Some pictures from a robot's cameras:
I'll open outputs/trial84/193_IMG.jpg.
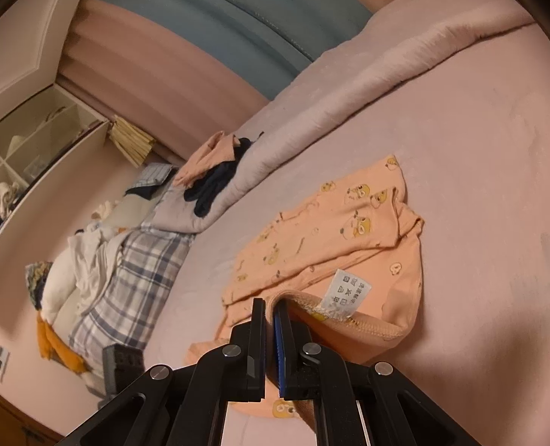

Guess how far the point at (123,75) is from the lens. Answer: About 111.0 cm.
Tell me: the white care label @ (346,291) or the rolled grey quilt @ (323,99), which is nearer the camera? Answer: The white care label.
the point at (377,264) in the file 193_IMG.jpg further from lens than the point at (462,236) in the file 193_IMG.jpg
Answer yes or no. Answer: Yes.
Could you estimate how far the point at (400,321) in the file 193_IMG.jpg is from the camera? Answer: About 15.2 cm.
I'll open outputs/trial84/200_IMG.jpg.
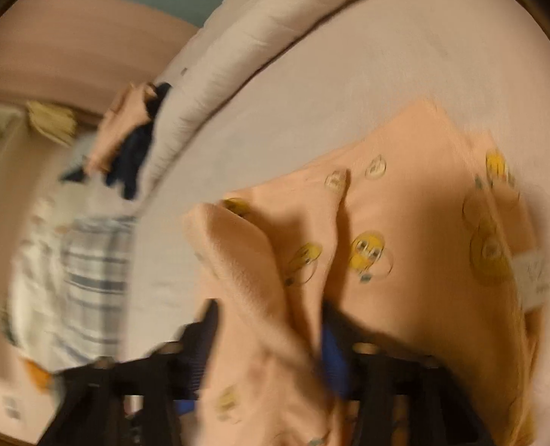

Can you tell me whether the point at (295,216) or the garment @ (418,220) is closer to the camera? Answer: The garment @ (418,220).
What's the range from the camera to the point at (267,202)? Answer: About 16.1 cm.
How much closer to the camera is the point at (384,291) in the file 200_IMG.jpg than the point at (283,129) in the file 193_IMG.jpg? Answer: 51.3 cm.
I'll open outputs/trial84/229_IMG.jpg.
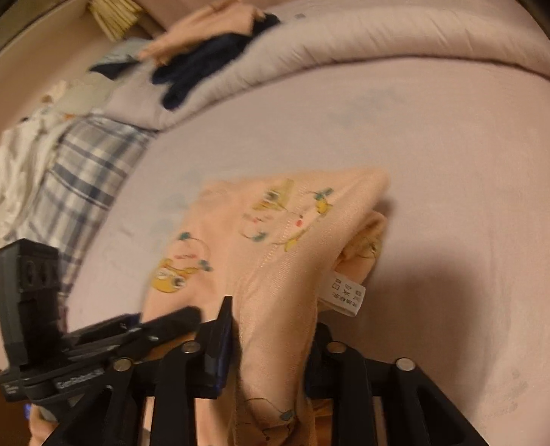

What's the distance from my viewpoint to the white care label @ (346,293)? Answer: About 11.0 cm.
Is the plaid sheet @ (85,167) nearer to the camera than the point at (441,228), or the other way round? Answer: The point at (441,228).
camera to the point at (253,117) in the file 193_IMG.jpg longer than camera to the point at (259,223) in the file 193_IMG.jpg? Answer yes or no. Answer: Yes.
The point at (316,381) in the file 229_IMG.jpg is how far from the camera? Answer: About 6.5 cm.
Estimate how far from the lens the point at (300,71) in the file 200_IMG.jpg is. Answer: About 21.0 cm.
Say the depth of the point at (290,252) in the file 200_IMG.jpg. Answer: About 12.6 cm.
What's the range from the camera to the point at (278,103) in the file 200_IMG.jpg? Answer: About 22.1 cm.
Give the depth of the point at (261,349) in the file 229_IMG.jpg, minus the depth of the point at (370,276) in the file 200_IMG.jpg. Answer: -2.2 cm.
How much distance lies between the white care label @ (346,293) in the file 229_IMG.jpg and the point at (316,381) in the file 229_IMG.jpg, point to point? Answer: About 5.3 cm.
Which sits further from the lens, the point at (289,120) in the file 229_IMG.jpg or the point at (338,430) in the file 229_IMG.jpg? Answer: The point at (289,120) in the file 229_IMG.jpg.
